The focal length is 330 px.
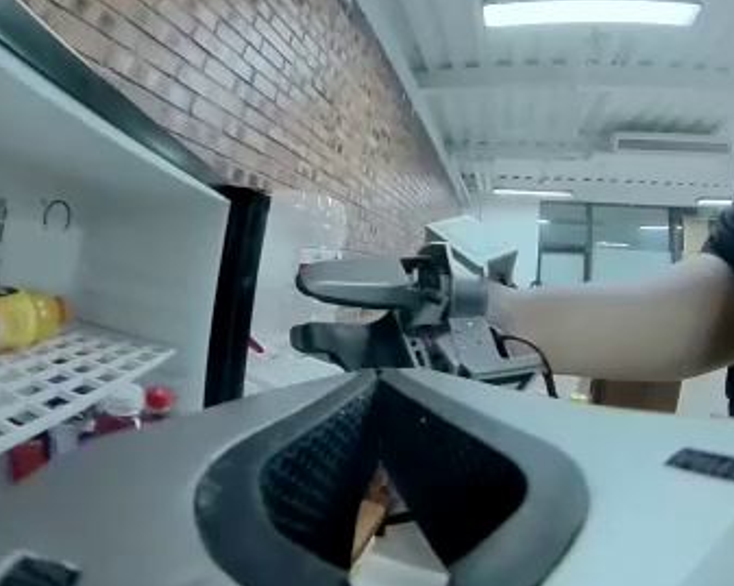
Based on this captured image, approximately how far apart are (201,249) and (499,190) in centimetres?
474.8

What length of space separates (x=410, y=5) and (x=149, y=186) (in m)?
2.390

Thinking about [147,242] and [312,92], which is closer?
[147,242]

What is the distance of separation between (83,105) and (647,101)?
3.965 m

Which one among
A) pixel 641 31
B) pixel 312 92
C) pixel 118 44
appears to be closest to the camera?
pixel 118 44

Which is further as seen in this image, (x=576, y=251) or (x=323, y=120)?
(x=576, y=251)

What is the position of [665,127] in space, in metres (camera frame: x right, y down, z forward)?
(3.404, -1.618, 2.586)

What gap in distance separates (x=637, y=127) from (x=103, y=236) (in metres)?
4.501

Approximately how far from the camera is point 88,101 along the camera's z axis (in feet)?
0.407

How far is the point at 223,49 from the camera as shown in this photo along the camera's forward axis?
0.699 metres

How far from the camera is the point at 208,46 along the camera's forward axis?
0.654 meters

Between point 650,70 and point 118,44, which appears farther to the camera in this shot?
point 650,70

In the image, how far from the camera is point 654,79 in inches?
69.48

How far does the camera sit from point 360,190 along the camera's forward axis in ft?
5.587

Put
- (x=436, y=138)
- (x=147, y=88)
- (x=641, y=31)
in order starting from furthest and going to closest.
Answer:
1. (x=436, y=138)
2. (x=641, y=31)
3. (x=147, y=88)

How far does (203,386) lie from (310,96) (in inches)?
44.85

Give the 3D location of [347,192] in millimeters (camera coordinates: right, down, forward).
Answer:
(-99, -494, 1572)

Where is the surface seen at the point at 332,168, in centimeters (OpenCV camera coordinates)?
(-16.0, -55.4, 139.4)

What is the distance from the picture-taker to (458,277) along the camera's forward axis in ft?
0.779

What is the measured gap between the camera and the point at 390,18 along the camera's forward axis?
5.738ft

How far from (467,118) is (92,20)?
3691mm

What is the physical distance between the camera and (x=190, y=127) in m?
0.698

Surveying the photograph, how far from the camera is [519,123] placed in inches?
125.39
